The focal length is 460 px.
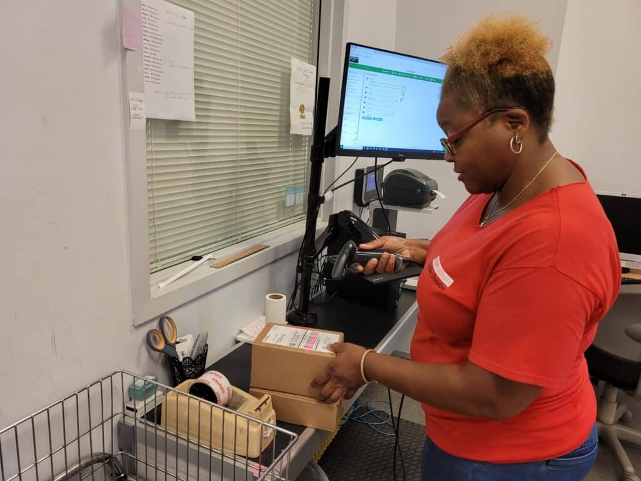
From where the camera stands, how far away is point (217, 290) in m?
1.39

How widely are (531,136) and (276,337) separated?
2.35 feet

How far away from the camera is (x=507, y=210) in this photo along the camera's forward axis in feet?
2.75

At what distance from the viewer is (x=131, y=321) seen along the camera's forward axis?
1096mm

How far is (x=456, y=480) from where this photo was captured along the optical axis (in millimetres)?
951

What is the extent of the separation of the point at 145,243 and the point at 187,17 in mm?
599

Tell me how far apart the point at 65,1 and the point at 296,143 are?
3.87ft

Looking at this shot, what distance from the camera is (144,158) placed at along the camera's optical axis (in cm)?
106

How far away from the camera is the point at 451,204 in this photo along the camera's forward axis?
9.15ft

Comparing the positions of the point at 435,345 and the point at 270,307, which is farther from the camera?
the point at 270,307

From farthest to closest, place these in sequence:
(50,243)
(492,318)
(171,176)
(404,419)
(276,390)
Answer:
1. (404,419)
2. (171,176)
3. (276,390)
4. (50,243)
5. (492,318)

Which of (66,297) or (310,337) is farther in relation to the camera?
(310,337)

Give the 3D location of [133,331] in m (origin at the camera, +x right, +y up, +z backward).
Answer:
(-0.45, -0.22, -1.10)

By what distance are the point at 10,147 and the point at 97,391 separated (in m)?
0.56

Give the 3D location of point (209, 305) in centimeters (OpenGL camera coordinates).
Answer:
(-33, -19, -136)

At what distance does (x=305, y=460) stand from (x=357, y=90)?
1099 mm

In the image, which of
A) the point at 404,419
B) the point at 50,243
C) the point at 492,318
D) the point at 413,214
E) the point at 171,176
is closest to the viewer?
the point at 492,318

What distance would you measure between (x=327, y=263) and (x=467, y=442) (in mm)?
932

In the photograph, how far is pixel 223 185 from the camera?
61.1 inches

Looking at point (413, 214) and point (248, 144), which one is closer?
point (248, 144)

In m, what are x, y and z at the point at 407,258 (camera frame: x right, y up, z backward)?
(0.26, -0.06, -1.38)

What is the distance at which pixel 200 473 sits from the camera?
995 mm

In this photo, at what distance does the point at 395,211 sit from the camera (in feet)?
7.19
